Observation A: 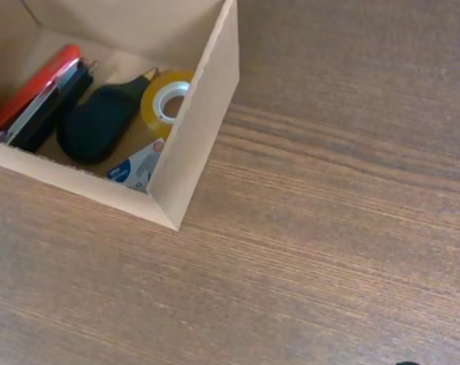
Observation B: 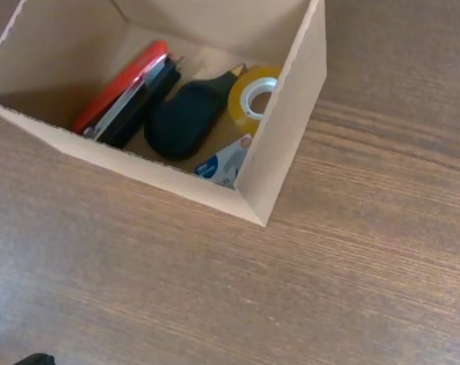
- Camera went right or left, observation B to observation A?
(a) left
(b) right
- (b) right
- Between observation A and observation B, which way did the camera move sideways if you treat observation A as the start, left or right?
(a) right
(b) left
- (b) left
